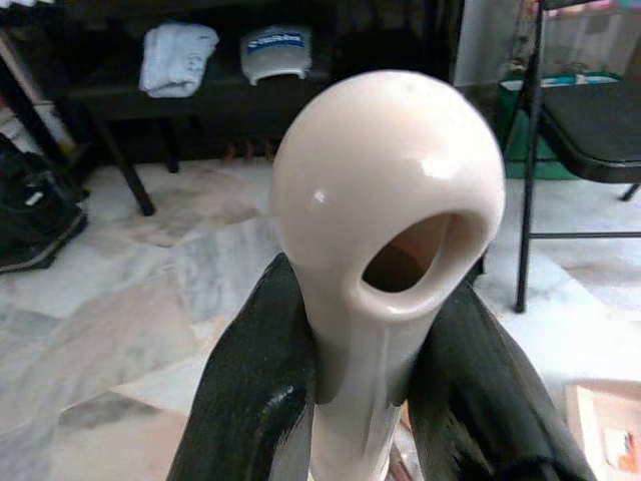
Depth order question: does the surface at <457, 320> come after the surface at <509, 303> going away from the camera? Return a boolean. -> False
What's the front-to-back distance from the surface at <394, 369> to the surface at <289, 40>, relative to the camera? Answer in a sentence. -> Compared with the surface at <394, 369>, the surface at <289, 40> is farther from the lens by 0.921 m.
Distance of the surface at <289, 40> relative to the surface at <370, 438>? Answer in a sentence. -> As the crow flies, the surface at <370, 438> to the surface at <289, 40> is 1.043 m.
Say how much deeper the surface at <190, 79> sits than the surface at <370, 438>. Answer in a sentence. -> Relative to the surface at <370, 438>, the surface at <190, 79> is further back by 0.875 m.
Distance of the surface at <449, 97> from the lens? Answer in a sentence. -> The image puts the surface at <449, 97> at a depth of 0.061 m.
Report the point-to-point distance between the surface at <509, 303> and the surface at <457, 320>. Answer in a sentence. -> The actual distance between the surface at <509, 303> and the surface at <457, 320> is close to 1.001 m.
